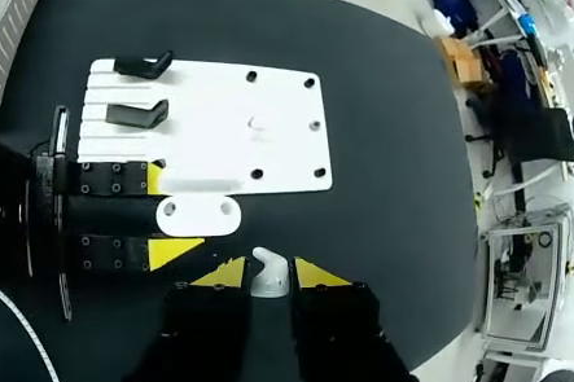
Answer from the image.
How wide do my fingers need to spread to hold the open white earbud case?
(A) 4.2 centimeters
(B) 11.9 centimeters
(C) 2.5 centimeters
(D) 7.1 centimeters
(C) 2.5 centimeters
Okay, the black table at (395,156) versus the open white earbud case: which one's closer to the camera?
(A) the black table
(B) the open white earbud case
(B) the open white earbud case
